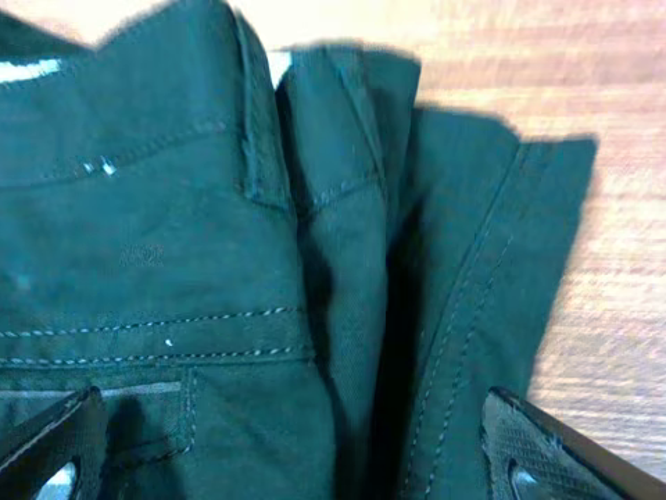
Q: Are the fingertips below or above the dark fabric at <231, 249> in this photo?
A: below
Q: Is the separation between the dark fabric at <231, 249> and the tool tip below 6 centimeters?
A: yes
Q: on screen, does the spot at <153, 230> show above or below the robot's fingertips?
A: above
